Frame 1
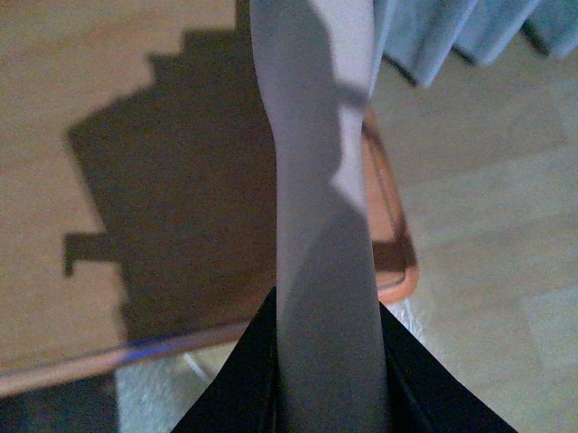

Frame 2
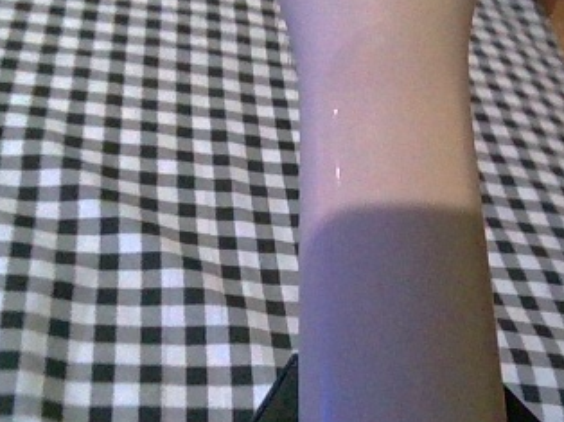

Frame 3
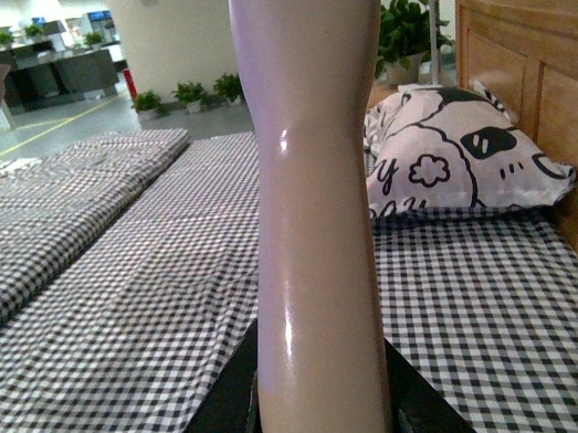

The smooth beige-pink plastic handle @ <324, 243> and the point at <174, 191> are 128.2 cm apart.
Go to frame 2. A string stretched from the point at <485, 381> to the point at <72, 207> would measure 32.2 cm.
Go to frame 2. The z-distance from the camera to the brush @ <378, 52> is 9.3 cm.
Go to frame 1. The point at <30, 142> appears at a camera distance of 21.3 cm.
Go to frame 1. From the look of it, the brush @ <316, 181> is 8.6 cm from the camera.
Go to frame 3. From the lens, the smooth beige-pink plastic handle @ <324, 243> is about 8.4 cm away.
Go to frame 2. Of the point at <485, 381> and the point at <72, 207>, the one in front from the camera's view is the point at <485, 381>.
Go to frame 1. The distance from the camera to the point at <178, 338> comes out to 18.2 cm.
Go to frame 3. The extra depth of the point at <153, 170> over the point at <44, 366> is 79.3 cm.
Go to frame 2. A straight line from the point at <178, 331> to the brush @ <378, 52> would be 26.2 cm long.
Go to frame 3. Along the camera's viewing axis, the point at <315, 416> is 6.8 cm out.
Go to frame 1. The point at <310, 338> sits 7.3 cm from the camera.
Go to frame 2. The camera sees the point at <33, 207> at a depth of 36.7 cm.
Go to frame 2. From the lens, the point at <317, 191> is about 8.9 cm away.
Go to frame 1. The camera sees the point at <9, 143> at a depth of 21.5 cm.
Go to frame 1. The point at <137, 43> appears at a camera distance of 21.8 cm.
